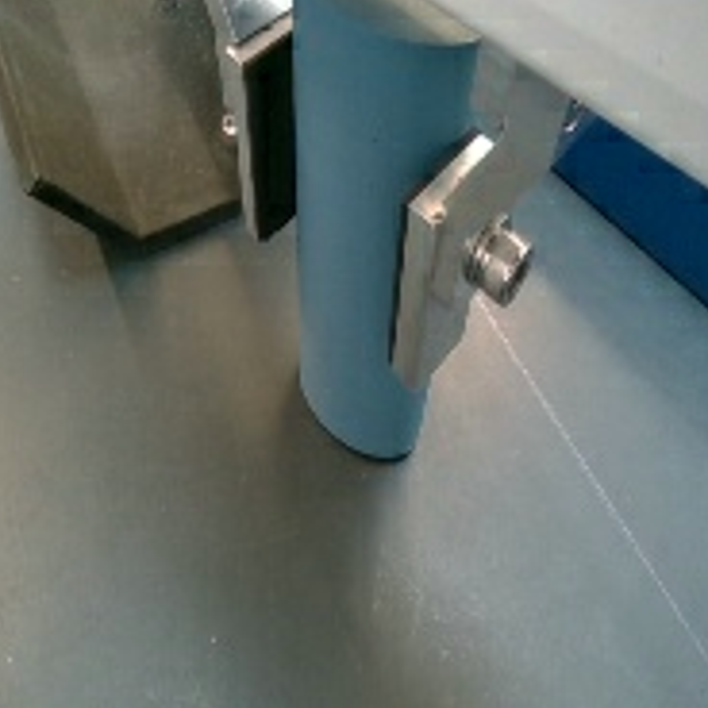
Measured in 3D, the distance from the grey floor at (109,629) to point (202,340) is 7.3cm.
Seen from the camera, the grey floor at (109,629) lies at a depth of 15.1cm.
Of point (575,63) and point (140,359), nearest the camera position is point (575,63).
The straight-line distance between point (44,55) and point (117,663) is 16.9cm.
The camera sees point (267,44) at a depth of 13.4cm.
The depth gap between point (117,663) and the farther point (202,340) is 4.7cm.
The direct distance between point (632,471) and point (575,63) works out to 14.4cm.
